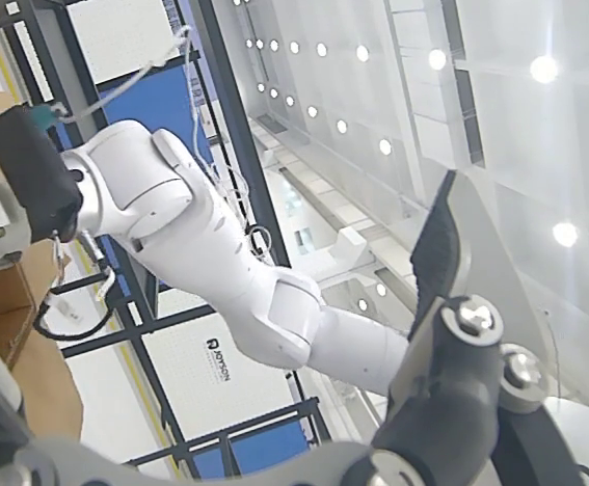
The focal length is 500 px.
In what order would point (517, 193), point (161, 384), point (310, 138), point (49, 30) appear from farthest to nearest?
1. point (310, 138)
2. point (517, 193)
3. point (161, 384)
4. point (49, 30)

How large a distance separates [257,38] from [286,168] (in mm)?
1935

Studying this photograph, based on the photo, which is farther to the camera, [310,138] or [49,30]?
[310,138]

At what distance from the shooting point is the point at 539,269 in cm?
588.2

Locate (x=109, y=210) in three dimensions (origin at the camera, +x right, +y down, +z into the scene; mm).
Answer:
(-156, -26, 407)

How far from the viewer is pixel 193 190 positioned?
476 millimetres

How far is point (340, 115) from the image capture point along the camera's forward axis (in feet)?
24.017

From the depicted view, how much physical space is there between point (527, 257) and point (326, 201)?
2602 mm

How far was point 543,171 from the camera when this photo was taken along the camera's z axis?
17.374 ft

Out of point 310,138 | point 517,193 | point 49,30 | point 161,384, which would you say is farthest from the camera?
point 310,138

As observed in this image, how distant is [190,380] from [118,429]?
2.412 feet

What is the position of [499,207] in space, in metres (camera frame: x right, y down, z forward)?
(2.219, -0.413, 5.887)

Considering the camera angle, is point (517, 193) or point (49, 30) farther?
point (517, 193)

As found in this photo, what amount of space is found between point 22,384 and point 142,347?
309.3cm

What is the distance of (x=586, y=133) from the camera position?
479.0 centimetres

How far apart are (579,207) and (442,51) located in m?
2.027

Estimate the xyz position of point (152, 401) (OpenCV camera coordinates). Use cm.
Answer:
(-95.8, 106.9, 343.7)

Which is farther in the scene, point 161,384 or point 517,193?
point 517,193

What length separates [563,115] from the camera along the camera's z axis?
486.1cm

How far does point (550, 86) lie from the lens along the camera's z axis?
15.818ft

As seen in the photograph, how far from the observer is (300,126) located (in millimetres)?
7390

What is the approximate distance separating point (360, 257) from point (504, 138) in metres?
2.500

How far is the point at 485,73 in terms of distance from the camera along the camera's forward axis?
5.238 metres
